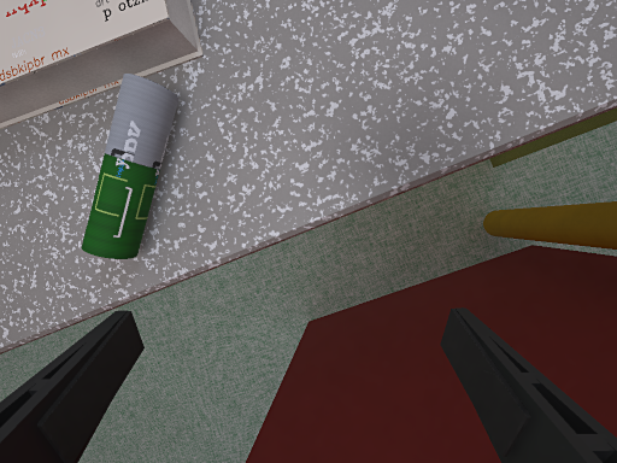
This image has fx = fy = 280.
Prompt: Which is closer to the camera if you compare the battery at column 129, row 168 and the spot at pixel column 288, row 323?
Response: the battery at column 129, row 168

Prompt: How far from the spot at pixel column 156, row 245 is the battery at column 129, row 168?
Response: 3.3cm

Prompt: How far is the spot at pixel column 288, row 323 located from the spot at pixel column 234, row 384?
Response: 34.6cm

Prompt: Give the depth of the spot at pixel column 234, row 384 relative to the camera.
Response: 112.7cm

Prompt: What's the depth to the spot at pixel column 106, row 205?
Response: 9.8cm

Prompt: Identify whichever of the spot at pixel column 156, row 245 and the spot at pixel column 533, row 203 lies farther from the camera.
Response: the spot at pixel column 533, row 203

